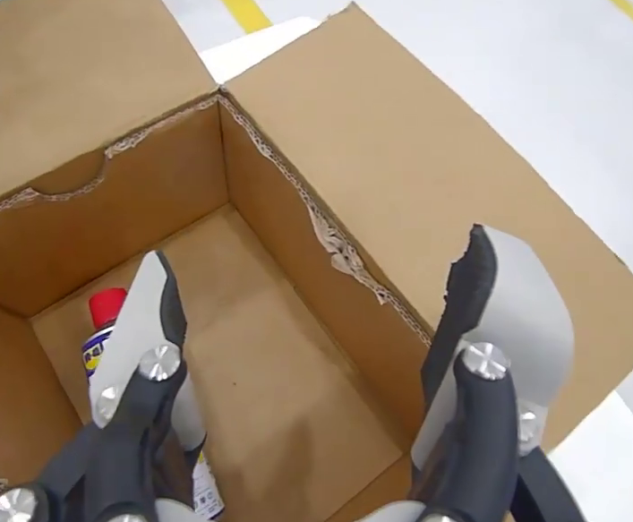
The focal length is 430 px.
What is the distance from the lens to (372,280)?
27.2cm

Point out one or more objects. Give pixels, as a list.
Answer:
- can (106, 325)

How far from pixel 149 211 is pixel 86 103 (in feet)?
0.356

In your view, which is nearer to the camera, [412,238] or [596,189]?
[412,238]

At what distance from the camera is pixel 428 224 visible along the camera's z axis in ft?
0.890

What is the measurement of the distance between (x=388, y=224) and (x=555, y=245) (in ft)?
0.349

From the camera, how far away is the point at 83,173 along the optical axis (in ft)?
0.920

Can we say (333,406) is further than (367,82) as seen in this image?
Yes

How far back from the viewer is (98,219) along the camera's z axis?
12.91 inches

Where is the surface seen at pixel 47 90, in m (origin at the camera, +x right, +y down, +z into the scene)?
(-0.181, -0.113, 0.270)

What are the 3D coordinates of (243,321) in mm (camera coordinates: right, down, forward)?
(-73, 57, 402)

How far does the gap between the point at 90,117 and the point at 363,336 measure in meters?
0.251

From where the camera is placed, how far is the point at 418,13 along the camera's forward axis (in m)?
1.555

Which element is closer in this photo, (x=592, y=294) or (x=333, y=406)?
(x=592, y=294)

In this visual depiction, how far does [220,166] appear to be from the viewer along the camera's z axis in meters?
0.379

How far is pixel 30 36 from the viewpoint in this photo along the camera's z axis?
27.3 centimetres

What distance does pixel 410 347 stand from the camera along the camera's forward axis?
0.278 m

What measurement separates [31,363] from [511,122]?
1.477m
